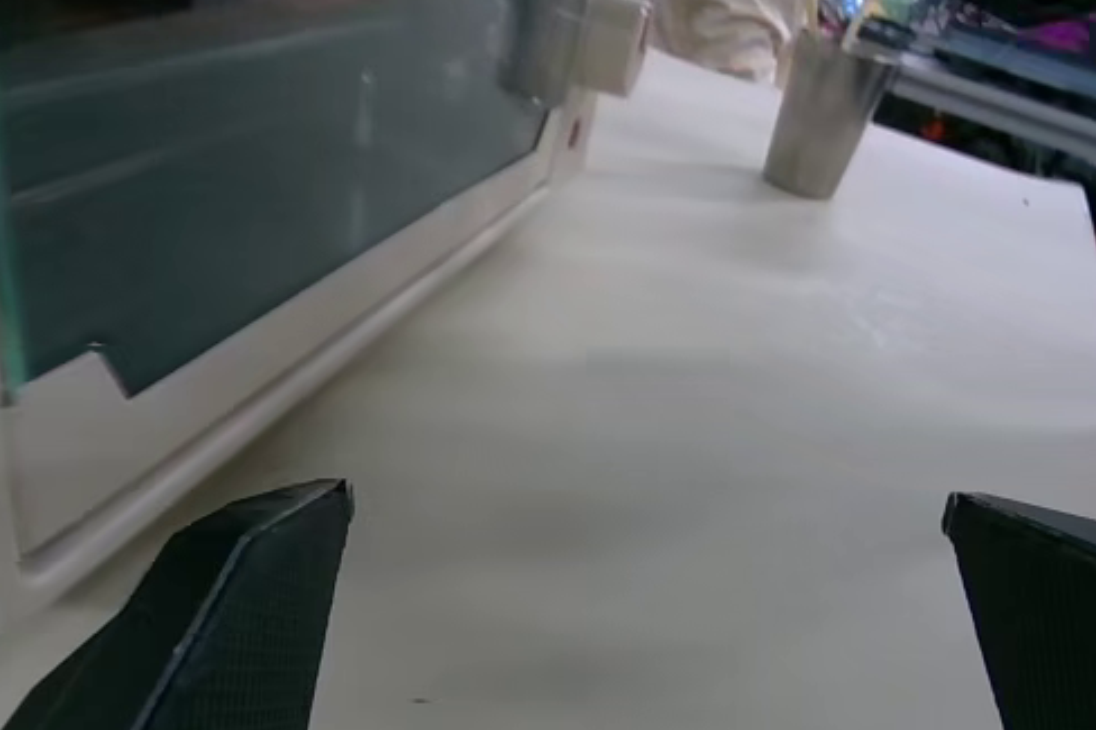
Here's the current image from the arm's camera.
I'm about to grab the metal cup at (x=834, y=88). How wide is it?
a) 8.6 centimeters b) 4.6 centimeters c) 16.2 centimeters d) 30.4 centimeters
b
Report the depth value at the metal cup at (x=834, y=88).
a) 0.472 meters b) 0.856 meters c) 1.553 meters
a
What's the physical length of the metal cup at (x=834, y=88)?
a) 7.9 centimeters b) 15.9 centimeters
a
